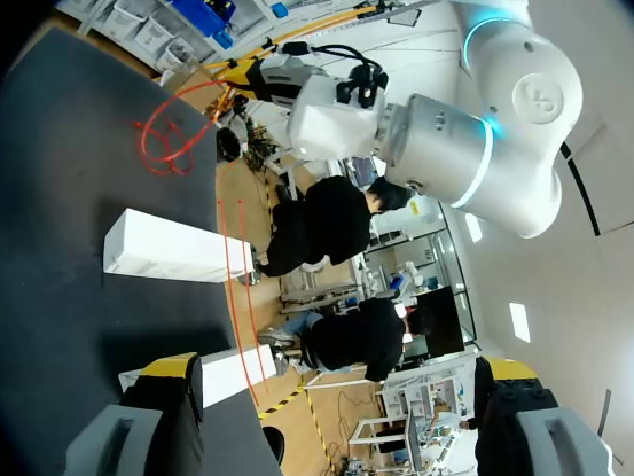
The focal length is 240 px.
The estimated depth of the spot at pixel (330,271) from the camera is 3.00 m.
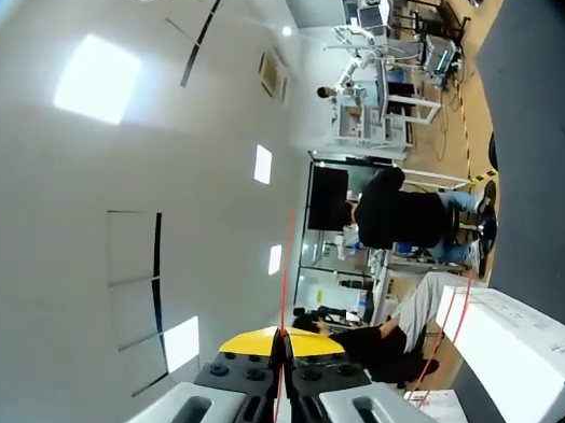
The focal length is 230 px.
The estimated depth of the spot at pixel (234,269) from the camera is 3.27 m.
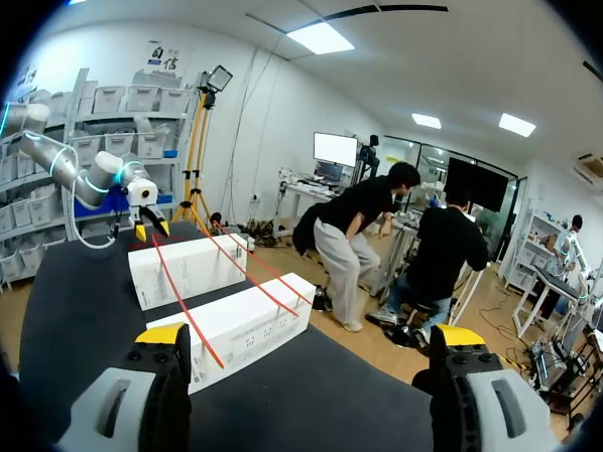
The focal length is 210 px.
The estimated depth of the spot at pixel (240,81) from the camera is 2.22 m.
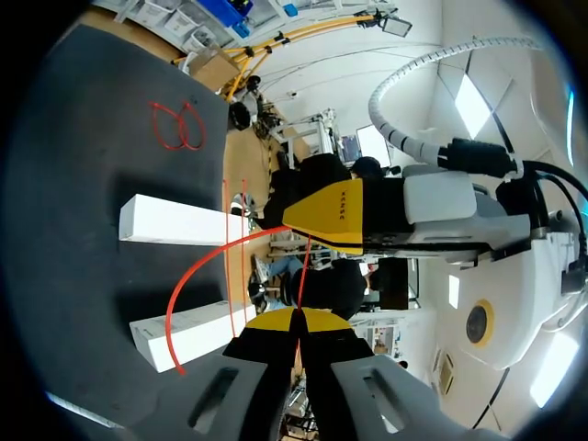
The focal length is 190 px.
The estimated depth of the spot at pixel (301,66) from the camera is 1.82 m.
